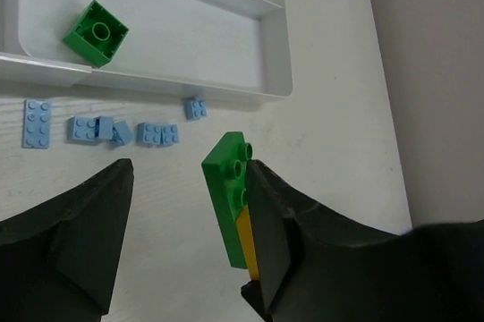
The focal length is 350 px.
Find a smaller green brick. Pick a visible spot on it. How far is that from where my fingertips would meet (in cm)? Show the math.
Where the fingertips would meet: pixel (193, 166), depth ≈ 14.9 cm
Smaller green brick: pixel (97, 34), depth ≈ 24.9 cm
Ahead = object depth − fingertip depth = 24.9 − 14.9 = 10.0 cm
Right of the fingertips ≈ -7.3 cm
Down from the fingertips ≈ -8.3 cm
Distance = √(ahead² + right² + down²) = √(10.0² + (-7.3)² + (-8.3)²) = 14.9 cm
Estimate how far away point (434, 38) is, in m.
0.593
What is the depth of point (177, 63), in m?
0.313
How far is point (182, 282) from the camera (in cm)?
29.0
